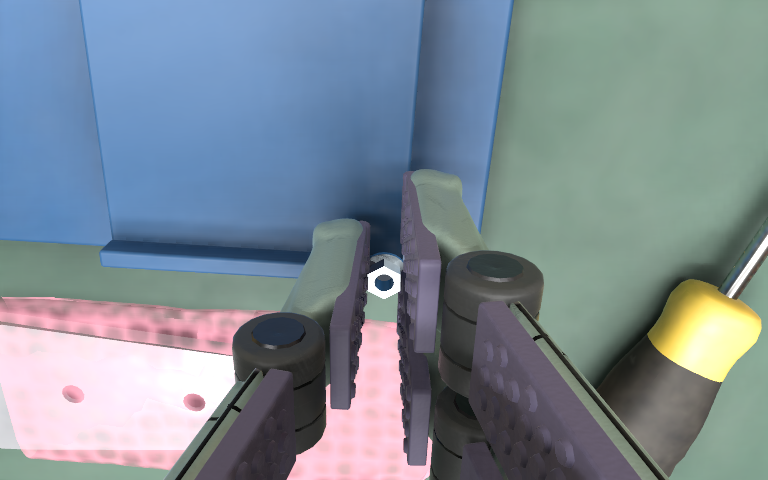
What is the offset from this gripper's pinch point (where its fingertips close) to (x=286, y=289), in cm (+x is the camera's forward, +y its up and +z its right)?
(6.9, -0.6, -3.3)

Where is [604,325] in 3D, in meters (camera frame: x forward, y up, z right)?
(0.204, -0.030, 0.077)

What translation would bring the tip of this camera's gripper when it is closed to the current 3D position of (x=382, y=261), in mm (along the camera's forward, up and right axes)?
(15, 5, 0)

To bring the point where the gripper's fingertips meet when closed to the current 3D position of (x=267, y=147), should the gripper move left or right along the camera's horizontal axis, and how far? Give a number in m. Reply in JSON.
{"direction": "left", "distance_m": 0.030}

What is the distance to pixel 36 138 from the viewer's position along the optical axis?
0.557 feet

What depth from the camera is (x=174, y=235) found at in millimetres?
158

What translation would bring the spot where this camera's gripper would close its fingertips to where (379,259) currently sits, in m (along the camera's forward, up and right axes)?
(0.016, 0.006, -0.001)

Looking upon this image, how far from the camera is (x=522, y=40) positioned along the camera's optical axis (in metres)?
0.17

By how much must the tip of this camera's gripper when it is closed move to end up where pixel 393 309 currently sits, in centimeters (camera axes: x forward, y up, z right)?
(7.2, -1.4, 0.3)

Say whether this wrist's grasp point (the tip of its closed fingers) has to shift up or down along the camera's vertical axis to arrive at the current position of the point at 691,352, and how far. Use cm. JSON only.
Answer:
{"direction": "down", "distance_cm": 2.5}

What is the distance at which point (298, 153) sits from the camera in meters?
0.15

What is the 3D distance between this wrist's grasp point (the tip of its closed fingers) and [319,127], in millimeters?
45

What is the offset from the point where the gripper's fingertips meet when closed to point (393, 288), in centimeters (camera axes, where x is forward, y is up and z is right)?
(1.5, -0.2, 0.2)

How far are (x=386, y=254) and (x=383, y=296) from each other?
11 mm

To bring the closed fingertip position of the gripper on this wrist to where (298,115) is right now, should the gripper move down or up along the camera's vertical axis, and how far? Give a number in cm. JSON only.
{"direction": "up", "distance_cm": 4.1}

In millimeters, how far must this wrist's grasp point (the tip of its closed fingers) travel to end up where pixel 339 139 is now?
41

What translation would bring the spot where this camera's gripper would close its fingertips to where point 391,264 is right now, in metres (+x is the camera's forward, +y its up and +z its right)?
(0.015, 0.004, 0.002)

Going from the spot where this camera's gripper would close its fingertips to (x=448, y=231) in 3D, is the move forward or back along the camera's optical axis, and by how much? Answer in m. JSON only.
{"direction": "back", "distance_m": 0.028}
